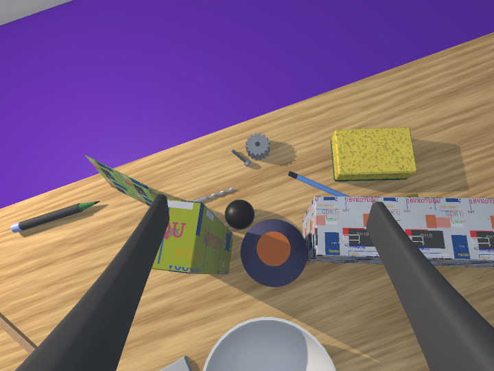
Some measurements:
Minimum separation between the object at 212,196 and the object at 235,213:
0.9 inches
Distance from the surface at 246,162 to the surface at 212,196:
2.7 inches
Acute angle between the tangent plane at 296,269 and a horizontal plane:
53 deg
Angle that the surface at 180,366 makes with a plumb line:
90 deg
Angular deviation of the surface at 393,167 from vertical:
88 deg
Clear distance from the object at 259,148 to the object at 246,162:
0.2 inches
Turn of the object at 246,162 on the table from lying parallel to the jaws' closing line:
41 deg
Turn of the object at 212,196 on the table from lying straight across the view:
18 deg
